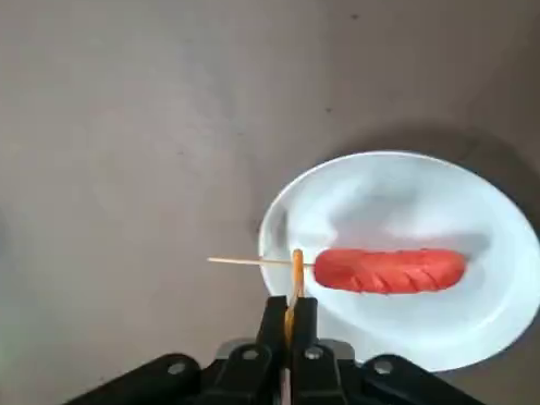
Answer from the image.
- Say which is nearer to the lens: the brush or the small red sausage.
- The brush.
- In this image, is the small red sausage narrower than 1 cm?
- No.
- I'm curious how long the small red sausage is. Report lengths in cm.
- 9.6 cm.
